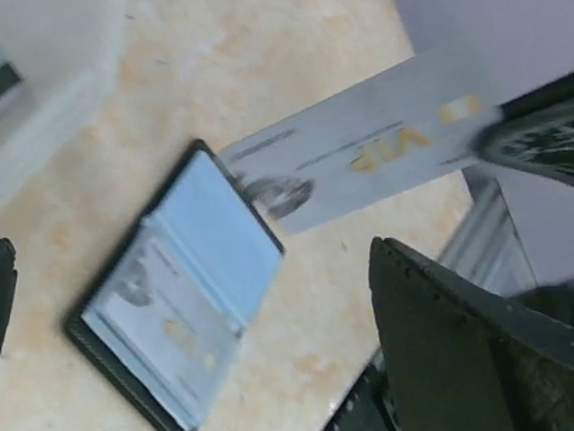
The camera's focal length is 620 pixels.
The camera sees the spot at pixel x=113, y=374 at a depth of 30.6 cm.
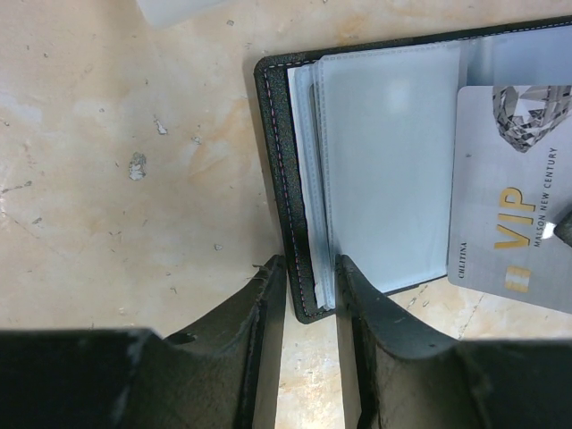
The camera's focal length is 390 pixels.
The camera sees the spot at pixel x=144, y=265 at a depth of 14.0 cm.
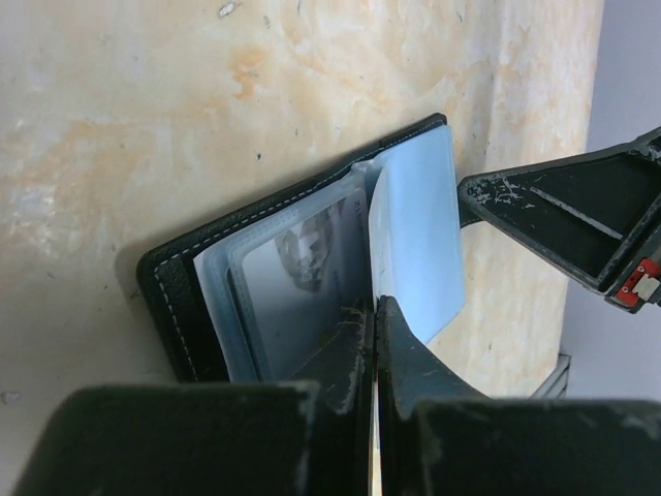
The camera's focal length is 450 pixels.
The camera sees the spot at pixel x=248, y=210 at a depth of 12.3 cm.
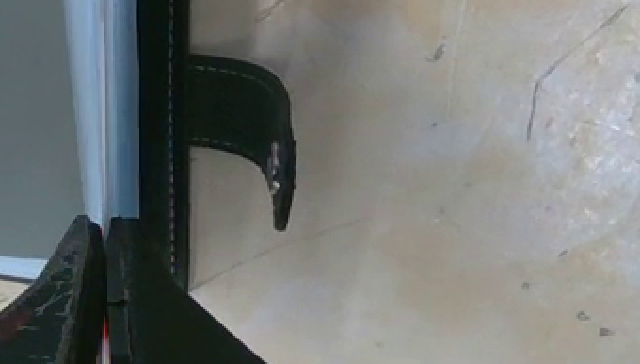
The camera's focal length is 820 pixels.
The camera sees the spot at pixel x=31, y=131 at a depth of 18.0 cm.
